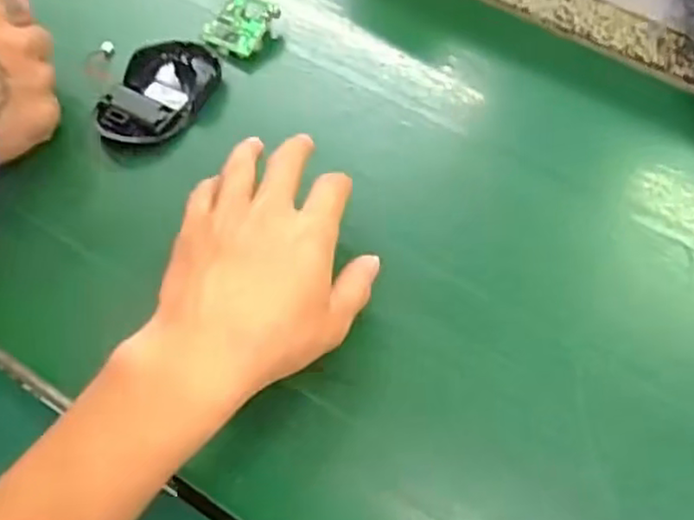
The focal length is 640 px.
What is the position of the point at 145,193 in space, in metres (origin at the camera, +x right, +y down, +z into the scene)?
(-0.127, -0.042, 0.430)

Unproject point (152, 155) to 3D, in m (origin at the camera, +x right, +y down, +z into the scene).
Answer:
(-0.125, -0.068, 0.441)

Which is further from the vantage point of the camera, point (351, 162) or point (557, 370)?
point (351, 162)

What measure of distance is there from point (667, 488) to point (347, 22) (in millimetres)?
391

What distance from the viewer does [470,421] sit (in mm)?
331

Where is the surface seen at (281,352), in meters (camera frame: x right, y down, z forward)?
(-0.027, 0.040, 0.279)

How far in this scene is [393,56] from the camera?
0.481 meters

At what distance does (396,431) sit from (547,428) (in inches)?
3.13

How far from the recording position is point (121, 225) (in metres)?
0.421

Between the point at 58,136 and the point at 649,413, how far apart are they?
397mm

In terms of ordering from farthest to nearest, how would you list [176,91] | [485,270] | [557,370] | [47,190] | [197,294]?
[176,91], [47,190], [485,270], [557,370], [197,294]

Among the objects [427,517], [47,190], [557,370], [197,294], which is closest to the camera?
[197,294]

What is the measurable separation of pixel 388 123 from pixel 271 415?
0.716 ft

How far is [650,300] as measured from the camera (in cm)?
35.1

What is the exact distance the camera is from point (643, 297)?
1.155 feet

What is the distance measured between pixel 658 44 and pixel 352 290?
0.324 m

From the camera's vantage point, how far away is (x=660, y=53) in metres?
0.462

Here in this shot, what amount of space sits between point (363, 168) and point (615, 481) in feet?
0.789

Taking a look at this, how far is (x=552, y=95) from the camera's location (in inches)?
18.37

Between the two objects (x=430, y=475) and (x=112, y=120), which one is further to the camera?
(x=112, y=120)

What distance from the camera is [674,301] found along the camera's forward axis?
0.349 meters

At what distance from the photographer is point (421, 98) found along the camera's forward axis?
0.458 meters

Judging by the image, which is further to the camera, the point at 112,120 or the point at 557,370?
the point at 112,120
